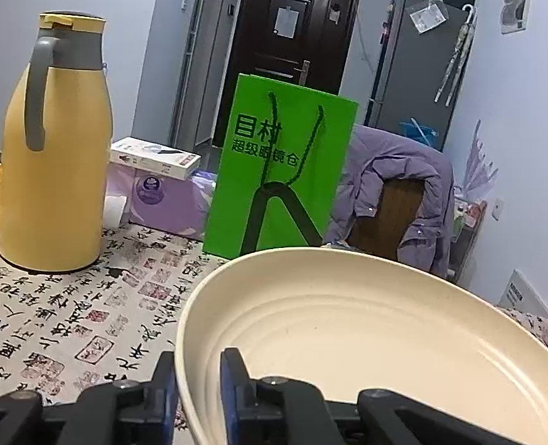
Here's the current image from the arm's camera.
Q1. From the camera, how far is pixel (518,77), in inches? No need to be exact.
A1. About 80 in.

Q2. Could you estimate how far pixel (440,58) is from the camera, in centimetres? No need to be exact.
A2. I'd estimate 301 cm.

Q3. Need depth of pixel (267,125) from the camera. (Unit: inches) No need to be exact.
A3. 26 in or so.

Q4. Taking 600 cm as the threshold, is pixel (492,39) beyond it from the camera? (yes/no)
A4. no

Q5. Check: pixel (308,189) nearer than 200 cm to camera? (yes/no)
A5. yes

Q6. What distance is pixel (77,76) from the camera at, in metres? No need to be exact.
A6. About 0.49 m.

